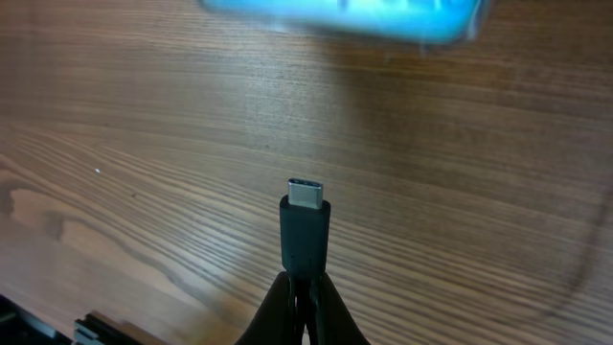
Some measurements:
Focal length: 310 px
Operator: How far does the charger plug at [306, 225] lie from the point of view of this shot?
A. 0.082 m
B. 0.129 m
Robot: A
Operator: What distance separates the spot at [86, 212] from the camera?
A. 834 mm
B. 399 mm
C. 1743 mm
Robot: B
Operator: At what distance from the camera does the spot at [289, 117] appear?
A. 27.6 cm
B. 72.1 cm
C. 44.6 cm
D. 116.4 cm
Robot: A
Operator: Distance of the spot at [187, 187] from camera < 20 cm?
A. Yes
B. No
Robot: B
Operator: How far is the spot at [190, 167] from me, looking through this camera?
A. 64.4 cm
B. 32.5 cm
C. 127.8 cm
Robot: B
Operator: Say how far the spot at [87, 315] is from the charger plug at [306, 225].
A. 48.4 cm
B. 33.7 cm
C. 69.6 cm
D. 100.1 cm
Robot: A
